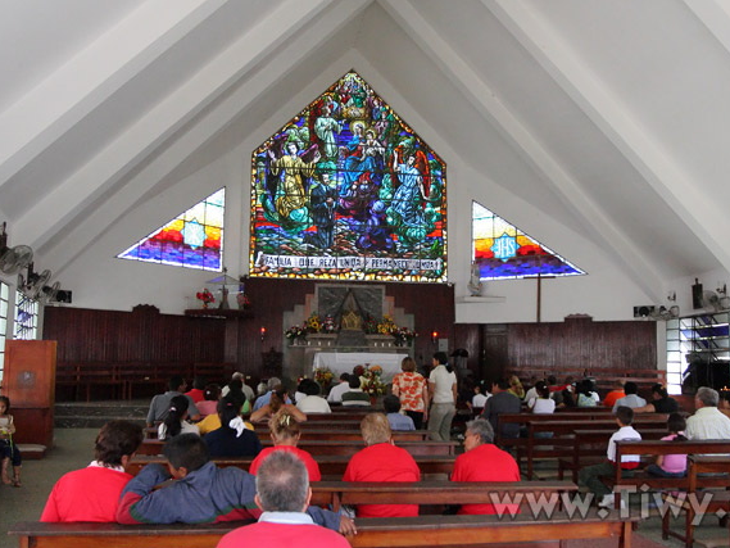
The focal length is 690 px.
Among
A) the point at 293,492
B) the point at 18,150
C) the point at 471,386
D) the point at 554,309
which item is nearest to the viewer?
the point at 293,492

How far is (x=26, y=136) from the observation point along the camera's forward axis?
21.5 ft

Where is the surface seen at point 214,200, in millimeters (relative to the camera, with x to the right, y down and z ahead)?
(-3566, -1736, 16330)

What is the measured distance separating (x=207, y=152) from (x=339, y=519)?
13.8 meters

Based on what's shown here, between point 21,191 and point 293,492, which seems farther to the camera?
point 21,191

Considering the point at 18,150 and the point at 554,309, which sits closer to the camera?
the point at 18,150

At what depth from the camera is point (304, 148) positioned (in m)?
17.6

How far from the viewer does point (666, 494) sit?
18.5 ft

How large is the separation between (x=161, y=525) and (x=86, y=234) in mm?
10656

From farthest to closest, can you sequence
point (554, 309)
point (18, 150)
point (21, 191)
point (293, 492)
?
point (554, 309), point (21, 191), point (18, 150), point (293, 492)

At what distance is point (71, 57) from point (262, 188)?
10.1 m

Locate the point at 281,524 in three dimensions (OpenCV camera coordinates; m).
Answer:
(-0.25, 0.75, 2.05)

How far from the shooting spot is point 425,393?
27.7 feet

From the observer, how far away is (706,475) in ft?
17.6

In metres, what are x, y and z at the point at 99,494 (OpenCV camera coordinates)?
(-1.14, 0.95, 2.95)

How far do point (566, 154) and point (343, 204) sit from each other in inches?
247

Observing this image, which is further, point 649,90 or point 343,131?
point 343,131

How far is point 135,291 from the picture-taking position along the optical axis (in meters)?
14.7

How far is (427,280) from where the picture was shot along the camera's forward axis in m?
17.5

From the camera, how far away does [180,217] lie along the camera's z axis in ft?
51.3

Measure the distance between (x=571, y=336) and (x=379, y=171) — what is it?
634 centimetres

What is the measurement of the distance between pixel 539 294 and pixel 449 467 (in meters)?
12.3

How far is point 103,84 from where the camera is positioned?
22.7 feet
